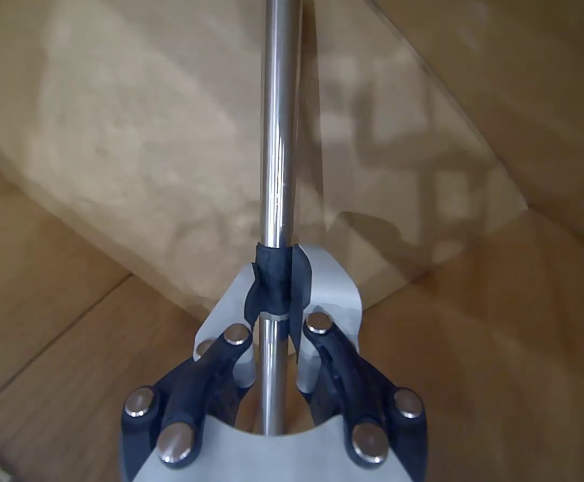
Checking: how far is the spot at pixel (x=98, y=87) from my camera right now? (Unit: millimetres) 140 millimeters
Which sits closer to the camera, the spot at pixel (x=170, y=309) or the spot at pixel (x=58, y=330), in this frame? The spot at pixel (x=58, y=330)
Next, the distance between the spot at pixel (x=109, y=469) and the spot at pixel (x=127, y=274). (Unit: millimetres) 125 millimeters
